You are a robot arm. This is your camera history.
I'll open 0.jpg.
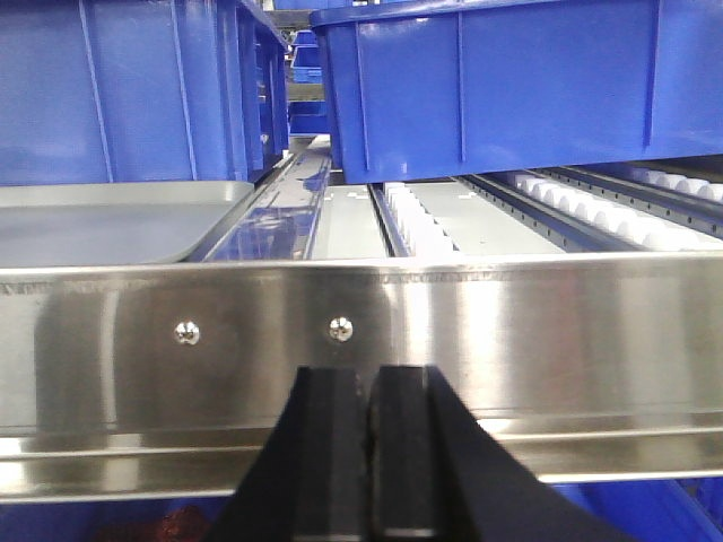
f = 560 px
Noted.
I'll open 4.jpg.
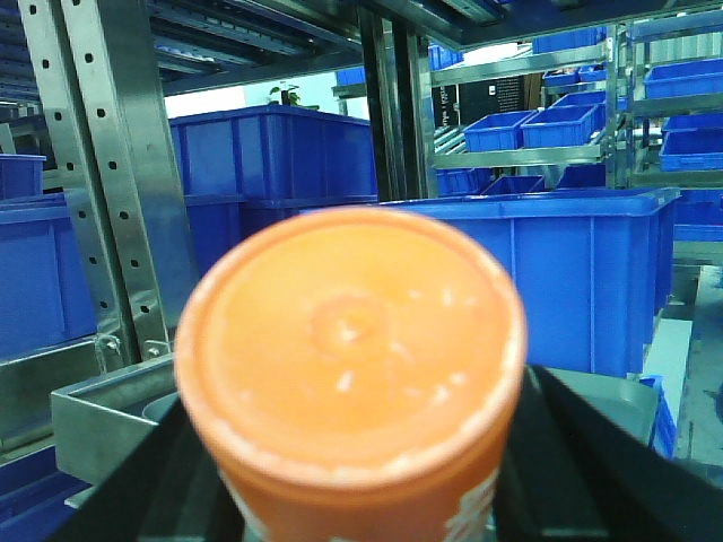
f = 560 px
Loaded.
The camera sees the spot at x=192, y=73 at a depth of 1232 mm.
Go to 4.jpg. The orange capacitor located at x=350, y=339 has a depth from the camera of 81 mm.
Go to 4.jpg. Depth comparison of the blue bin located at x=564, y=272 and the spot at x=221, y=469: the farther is the blue bin located at x=564, y=272.
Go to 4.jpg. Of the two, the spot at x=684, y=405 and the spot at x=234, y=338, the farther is the spot at x=684, y=405.
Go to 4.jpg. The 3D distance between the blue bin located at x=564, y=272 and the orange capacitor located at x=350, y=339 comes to 450 mm.
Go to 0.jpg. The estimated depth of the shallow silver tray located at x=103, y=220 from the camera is 378 mm.
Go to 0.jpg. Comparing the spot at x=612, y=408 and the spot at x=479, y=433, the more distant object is the spot at x=612, y=408.
